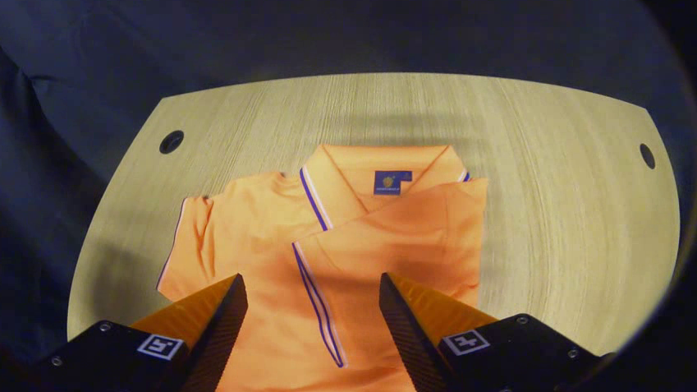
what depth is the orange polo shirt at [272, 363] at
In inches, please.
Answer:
7.2 inches.
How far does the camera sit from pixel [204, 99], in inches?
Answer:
15.8 inches.
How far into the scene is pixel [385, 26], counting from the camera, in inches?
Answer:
10.4 inches.
